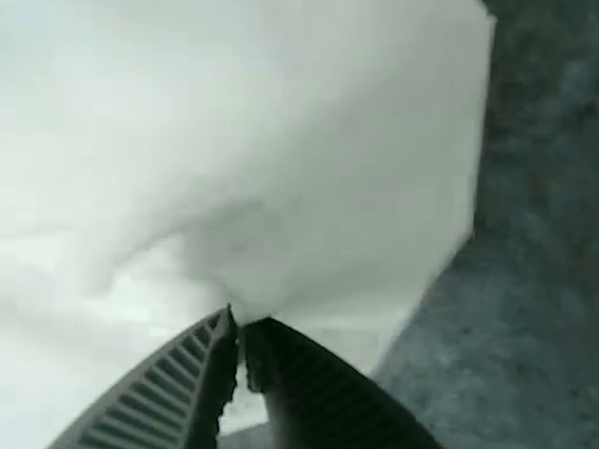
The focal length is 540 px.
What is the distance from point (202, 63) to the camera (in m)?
0.121

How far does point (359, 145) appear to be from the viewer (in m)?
0.131

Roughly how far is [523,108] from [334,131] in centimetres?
4.5

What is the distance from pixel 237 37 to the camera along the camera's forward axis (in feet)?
0.392

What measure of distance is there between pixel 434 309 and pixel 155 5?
0.342 ft

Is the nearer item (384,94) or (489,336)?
(384,94)

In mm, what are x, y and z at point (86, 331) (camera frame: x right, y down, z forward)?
(-56, 28, 138)

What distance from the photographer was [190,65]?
0.399 feet

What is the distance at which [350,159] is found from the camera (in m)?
0.132

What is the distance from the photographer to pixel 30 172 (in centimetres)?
13.0

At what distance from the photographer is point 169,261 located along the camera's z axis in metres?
0.132

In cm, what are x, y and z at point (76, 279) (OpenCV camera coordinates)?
(-5.6, 1.4, 13.4)

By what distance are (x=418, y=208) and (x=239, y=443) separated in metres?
0.091

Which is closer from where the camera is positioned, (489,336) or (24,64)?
(24,64)

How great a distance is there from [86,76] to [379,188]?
2.92 inches

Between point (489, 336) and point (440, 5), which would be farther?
point (489, 336)

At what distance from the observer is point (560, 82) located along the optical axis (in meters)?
0.127

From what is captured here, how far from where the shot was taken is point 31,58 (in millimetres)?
119

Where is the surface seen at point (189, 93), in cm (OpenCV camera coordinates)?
(-2.5, -3.0, 12.4)

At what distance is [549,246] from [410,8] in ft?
0.235
